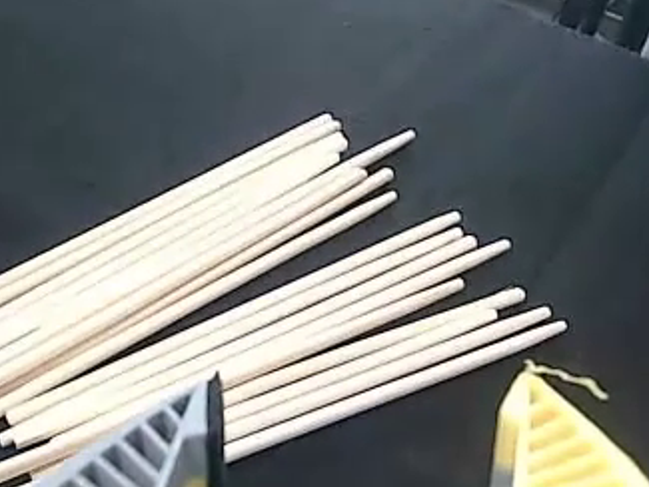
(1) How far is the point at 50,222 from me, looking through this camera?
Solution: About 33.3 centimetres.
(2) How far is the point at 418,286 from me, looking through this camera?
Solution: About 33.6 centimetres.
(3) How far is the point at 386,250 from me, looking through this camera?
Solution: About 34.6 centimetres.
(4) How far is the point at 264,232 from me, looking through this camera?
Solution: About 34.0 centimetres.
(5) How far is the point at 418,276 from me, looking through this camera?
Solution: About 33.9 centimetres.
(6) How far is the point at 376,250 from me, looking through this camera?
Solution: About 34.5 centimetres.
